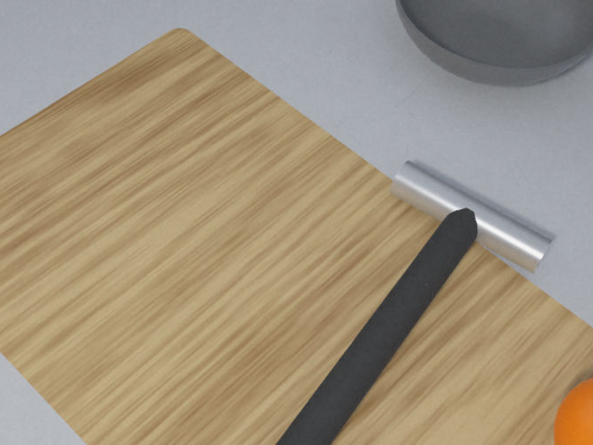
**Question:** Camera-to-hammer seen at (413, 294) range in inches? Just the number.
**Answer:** 21.2

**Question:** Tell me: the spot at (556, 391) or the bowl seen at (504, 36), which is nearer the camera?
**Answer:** spot at (556, 391)

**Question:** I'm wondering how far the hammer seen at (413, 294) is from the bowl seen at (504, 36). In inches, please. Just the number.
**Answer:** 11.1

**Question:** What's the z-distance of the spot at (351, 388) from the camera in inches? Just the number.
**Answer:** 19.6

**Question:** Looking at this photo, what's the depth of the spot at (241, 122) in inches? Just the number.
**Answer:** 25.4

